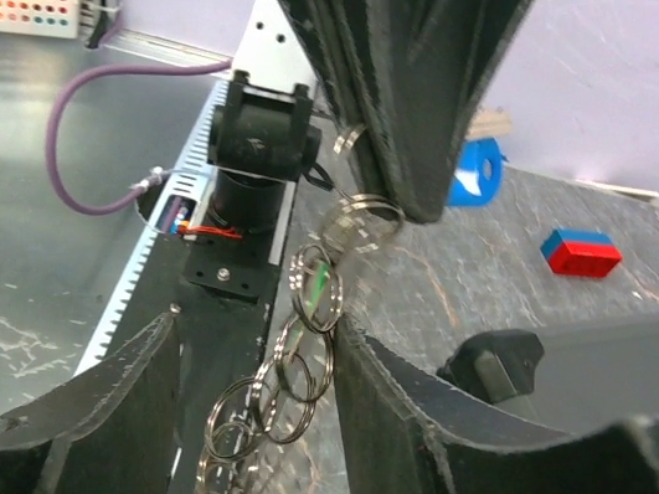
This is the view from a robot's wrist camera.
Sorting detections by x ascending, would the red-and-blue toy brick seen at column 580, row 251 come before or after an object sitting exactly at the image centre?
After
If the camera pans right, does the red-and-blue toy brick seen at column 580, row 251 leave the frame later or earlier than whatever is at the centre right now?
Later
